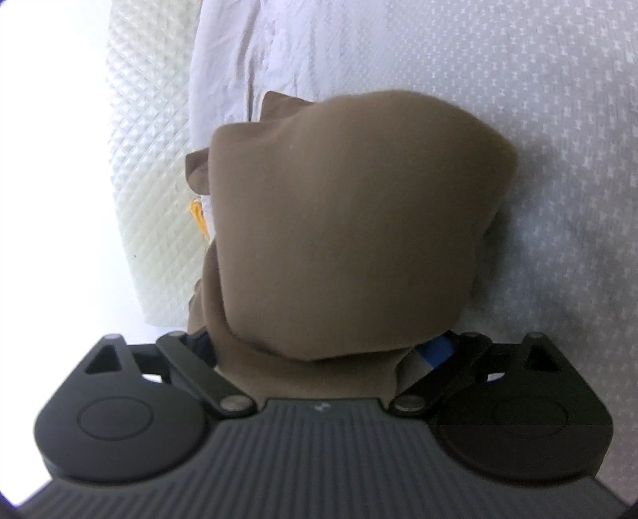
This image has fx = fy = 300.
Question: Relative to the camera, is the spot at x=487, y=111 nearer than the spot at x=312, y=214? Yes or no?
Answer: No

Question: Tell me the distance from the viewpoint to the spot at x=172, y=351. Reply in plain English.
Answer: Estimated at 76 millimeters.

Question: Not the pixel distance, the real one: how far is the spot at x=292, y=385 from the spot at x=487, y=111? Reply in plain English.
Answer: It comes to 130 millimeters.

Question: The spot at x=255, y=80 and the spot at x=203, y=80: distance? Reply in plain English.
Answer: approx 146 millimeters

